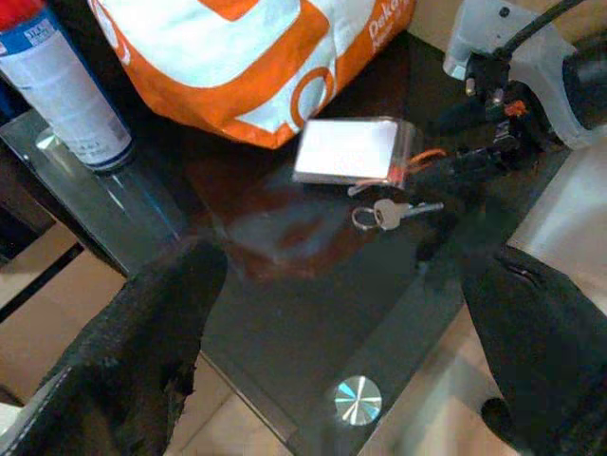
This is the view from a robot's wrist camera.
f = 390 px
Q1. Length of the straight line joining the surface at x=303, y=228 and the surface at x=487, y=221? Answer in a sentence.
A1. In the real scene, the surface at x=303, y=228 and the surface at x=487, y=221 are separated by 5.9 in, point to point.

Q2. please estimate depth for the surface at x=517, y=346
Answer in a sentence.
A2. The distance from the camera to the surface at x=517, y=346 comes out to 3.0 in.

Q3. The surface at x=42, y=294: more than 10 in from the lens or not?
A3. yes

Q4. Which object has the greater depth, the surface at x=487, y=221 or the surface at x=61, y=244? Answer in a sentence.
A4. Comparing the surface at x=487, y=221 with the surface at x=61, y=244, the object at greater depth is the surface at x=61, y=244.

